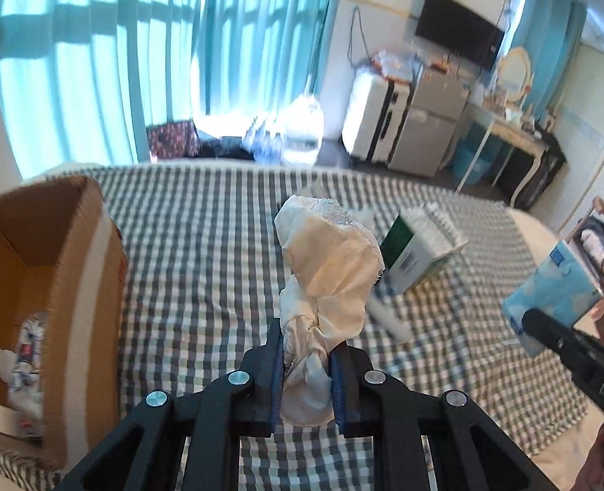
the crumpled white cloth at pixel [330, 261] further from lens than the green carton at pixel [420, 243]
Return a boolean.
false

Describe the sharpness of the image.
The image is somewhat soft and grainy, with little fine detail.

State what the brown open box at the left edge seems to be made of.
It seems to be made of cardboard.

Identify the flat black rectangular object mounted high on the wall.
It looks like a flat-screen television.

